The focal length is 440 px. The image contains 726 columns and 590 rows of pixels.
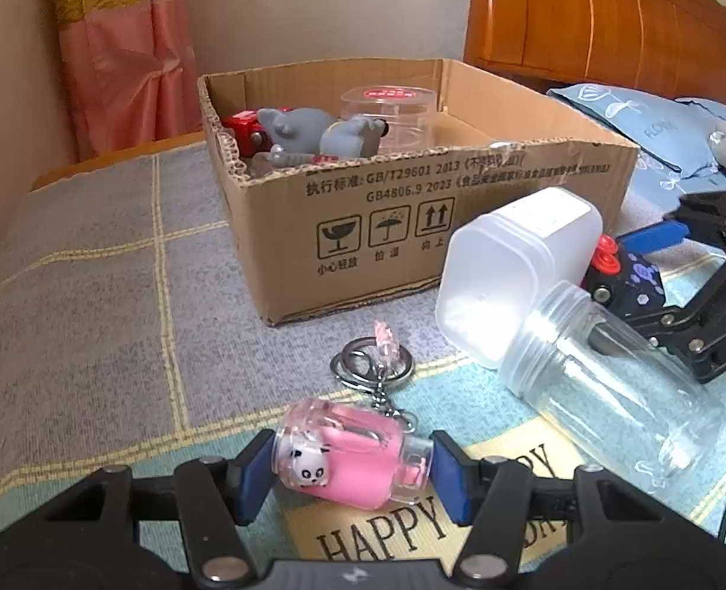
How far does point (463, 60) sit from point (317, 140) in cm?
95.3

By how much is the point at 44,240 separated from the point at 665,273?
0.444 m

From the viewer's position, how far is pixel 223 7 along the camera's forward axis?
80.1cm

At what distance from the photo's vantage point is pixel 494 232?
162mm

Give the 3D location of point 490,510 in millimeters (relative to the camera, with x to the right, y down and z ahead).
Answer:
(25, 41, 74)

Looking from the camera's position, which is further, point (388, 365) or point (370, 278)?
point (370, 278)

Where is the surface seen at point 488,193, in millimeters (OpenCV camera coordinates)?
(61, -50, 204)

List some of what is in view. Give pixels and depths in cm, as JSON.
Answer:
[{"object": "bed cover", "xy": [82, 305], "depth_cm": 20.6}, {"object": "pink panda keychain", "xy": [345, 464], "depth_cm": 12.3}]

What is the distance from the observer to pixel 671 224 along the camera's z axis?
238 millimetres

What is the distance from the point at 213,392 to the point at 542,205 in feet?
0.547

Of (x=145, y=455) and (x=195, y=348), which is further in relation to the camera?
(x=195, y=348)

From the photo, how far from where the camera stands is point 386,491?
4.79 inches

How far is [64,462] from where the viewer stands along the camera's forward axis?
13.9cm

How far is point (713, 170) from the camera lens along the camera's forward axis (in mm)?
798

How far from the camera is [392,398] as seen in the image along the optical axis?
0.179 m

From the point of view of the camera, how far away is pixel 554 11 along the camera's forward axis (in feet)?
2.900

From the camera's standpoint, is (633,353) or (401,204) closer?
(633,353)

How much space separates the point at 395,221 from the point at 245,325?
8.5 cm
